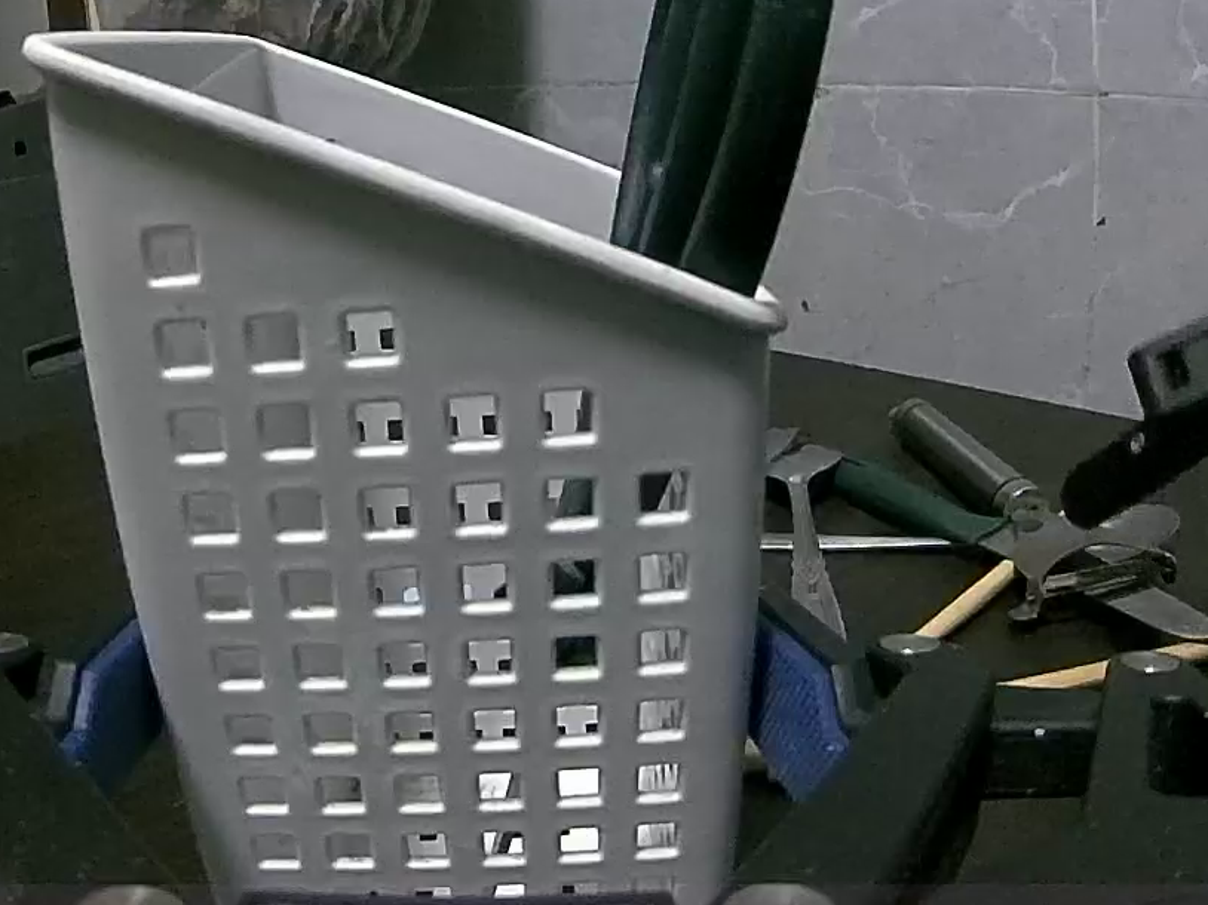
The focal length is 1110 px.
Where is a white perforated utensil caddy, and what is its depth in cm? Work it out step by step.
Position in the image: (440, 454)
Opposite edges: (105, 455), (761, 497)
Span in pixels = √((761 − 105)² + (497 − 455)²) = 657 px
Actual span ≈ 6.4 cm
Distance from the camera = focal length × actual span / span in pixels = 1110 × 6.4 / 657 = 10.8 cm
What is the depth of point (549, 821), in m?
0.114
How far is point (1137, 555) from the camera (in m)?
0.295
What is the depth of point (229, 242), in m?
0.097
